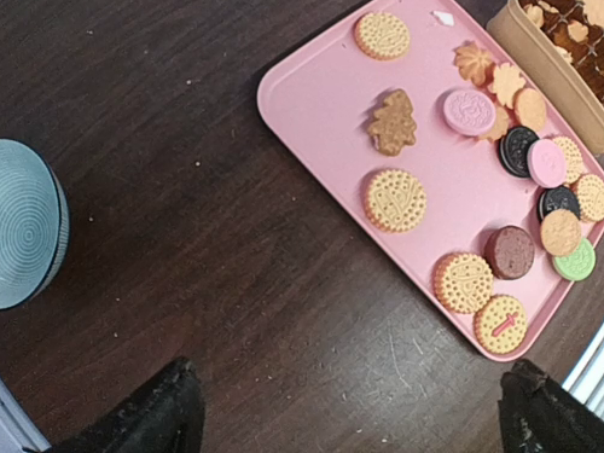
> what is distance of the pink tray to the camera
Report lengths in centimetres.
31.7
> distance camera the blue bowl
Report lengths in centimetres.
22.0
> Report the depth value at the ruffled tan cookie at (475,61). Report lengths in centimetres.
35.0
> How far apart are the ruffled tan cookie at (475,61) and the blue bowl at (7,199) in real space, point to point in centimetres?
40.0
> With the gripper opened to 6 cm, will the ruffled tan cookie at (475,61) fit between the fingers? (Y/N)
Y
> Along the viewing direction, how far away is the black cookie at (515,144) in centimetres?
33.5
